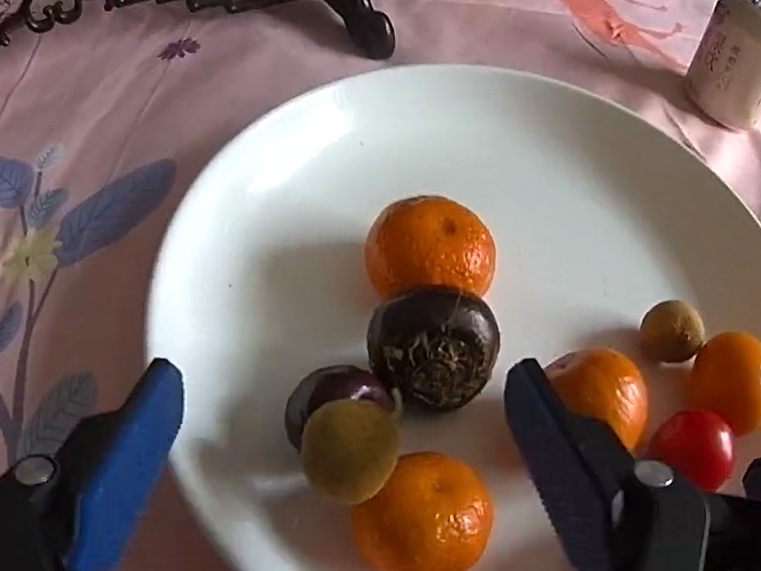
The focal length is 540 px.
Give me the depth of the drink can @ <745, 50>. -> Maybe 25.7 cm.
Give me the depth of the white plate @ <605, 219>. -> Maybe 22.8 cm.
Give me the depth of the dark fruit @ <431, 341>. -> Maybe 14.8 cm.
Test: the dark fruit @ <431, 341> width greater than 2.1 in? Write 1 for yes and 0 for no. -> 0
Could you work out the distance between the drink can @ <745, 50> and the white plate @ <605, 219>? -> ~17.6 cm
